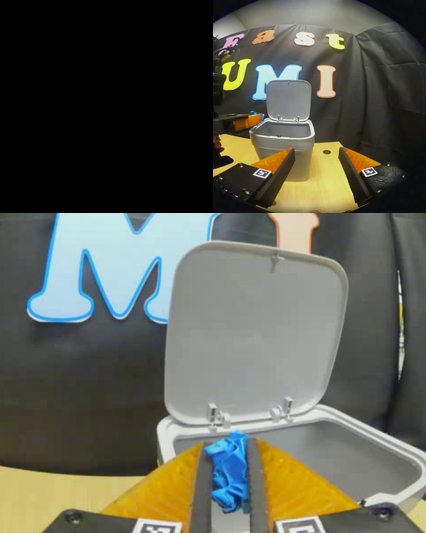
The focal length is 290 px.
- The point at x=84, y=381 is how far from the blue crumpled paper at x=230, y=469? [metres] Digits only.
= 0.484
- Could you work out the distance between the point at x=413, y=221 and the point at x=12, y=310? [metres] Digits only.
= 1.192
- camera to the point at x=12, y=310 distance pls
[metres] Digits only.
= 0.439
